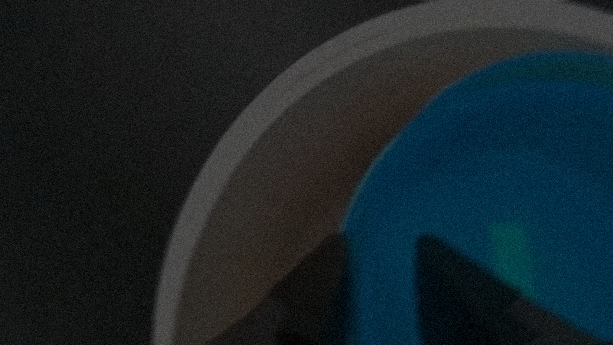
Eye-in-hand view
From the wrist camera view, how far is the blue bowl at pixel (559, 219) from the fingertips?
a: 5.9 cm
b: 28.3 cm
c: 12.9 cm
a

